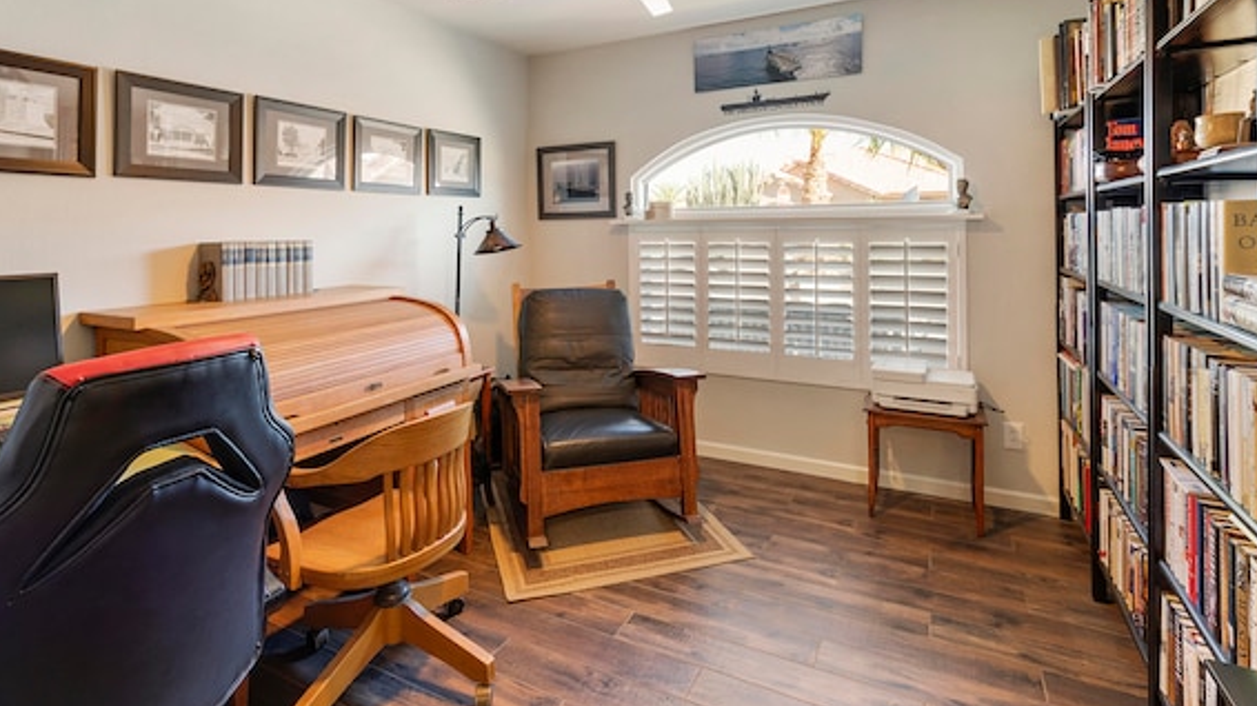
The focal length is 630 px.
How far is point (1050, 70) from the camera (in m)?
2.59
